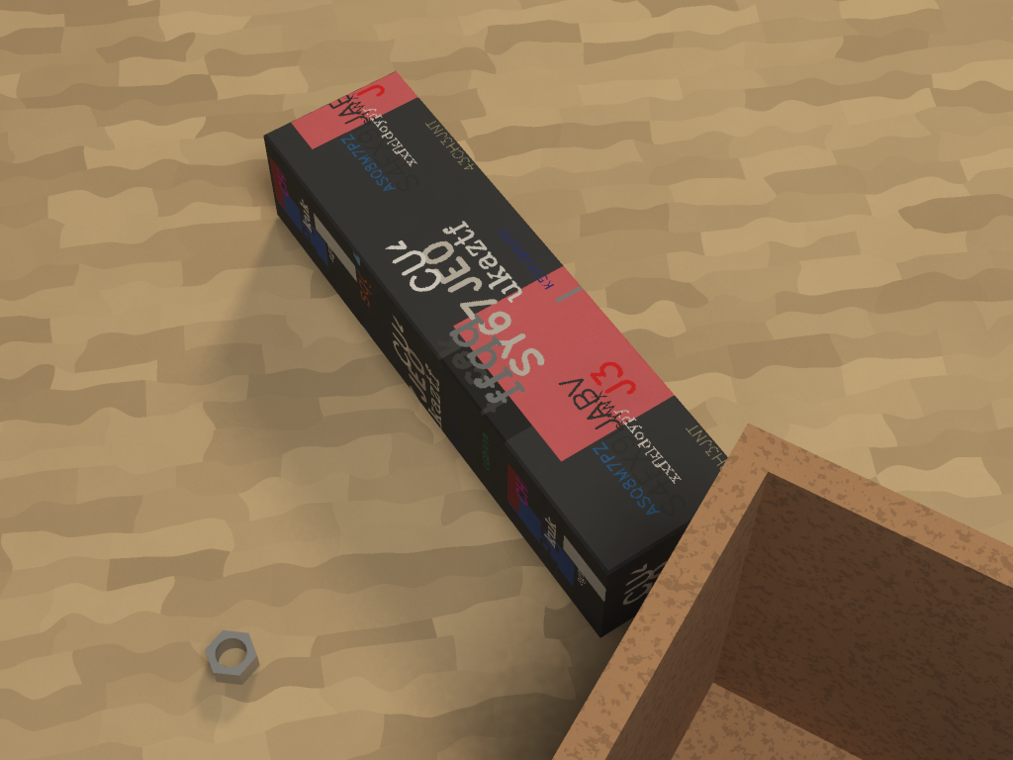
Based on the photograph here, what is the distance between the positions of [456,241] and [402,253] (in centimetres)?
1.7

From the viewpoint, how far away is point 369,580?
49.5 centimetres

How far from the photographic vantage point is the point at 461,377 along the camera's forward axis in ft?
1.589

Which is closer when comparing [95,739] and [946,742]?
[946,742]

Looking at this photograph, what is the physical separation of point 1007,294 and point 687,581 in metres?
0.236

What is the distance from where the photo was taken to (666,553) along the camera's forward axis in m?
0.465

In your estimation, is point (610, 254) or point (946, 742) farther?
point (610, 254)

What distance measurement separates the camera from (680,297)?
550mm

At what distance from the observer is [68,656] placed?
1.582 ft

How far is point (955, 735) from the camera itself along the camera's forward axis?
425 millimetres

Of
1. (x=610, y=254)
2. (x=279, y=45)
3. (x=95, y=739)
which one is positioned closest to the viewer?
(x=95, y=739)

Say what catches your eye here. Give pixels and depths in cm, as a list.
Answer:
- box (497, 343): 49.1 cm

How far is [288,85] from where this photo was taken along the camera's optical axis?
599mm

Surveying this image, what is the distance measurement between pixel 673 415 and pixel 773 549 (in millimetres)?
83

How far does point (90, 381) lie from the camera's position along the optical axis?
532mm

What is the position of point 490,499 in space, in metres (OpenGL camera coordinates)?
(-0.005, -0.035, -0.510)

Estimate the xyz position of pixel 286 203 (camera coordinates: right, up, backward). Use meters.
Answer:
(-0.071, 0.057, -0.550)

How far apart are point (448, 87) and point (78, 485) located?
19.2 cm
